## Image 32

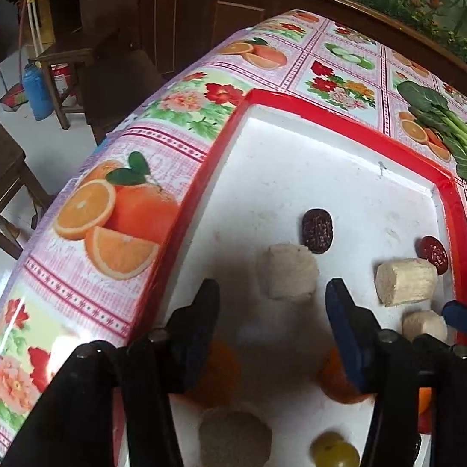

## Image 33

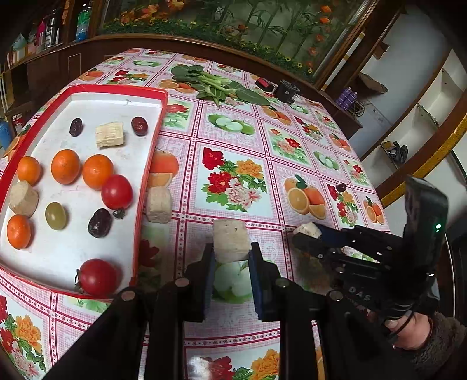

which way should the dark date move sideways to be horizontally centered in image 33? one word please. Right
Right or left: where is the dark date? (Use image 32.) Right
